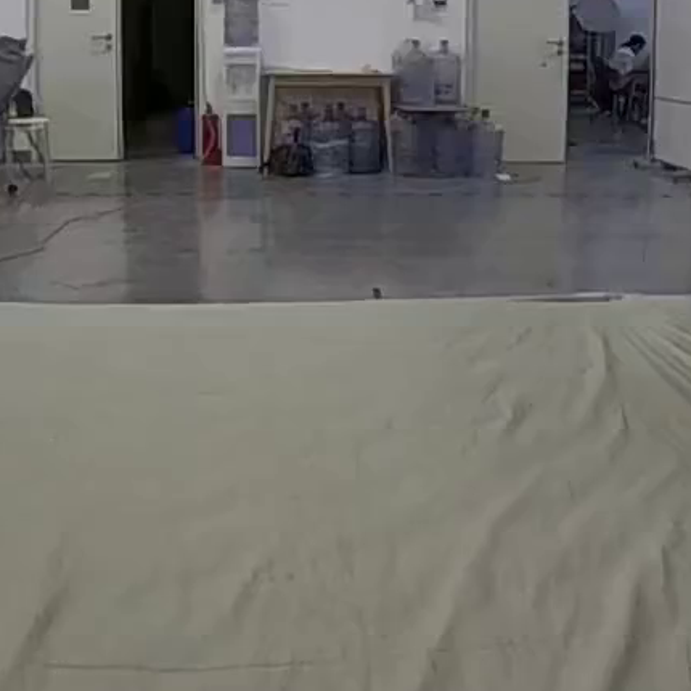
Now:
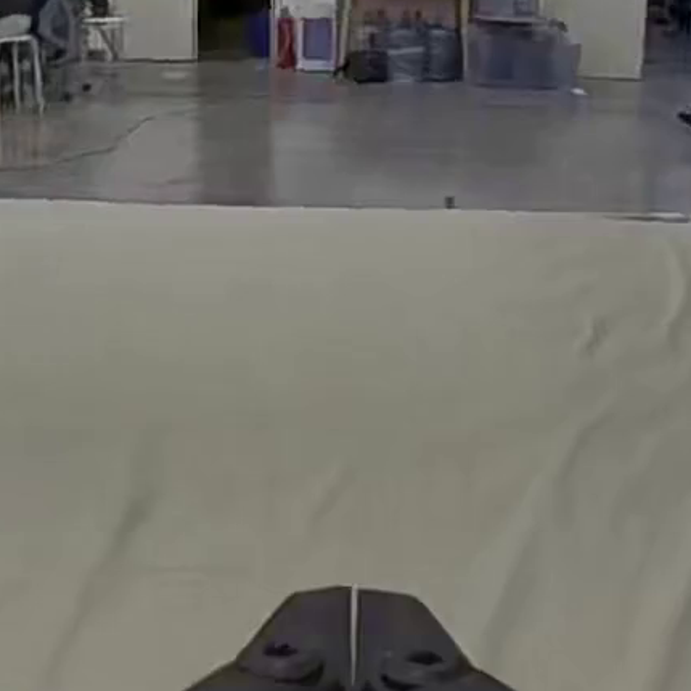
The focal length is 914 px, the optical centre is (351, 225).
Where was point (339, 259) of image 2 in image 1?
[258, 352]
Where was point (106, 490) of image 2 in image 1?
[23, 589]
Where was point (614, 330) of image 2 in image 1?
[534, 410]
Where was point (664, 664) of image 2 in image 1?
out of view
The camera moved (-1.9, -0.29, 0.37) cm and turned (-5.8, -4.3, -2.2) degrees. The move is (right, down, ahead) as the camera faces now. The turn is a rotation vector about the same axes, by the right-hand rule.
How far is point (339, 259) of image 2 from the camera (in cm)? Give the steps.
Match in image 1: (258, 352)
Lens distortion: small
Without the rotation = (258, 352) rotated by (5.8, 4.3, 2.2) degrees = (324, 256)
Shift in x = 324 - 339 = -15 px
Pixels from centre = 324 - 351 = -27 px
Depth = (focal length * move right - pixels from centre * move ahead) / shift = (914 * (-1.9) - (-27) * 0.37) / (-15) = (-1736.6 - (-9.99)) / (-15) = -1726.61 / (-15) = 115.1 cm
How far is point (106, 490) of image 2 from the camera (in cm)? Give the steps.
Match in image 1: (23, 589)
Lens distortion: too large to triangulate
Estimated depth ≈ 62.5 cm
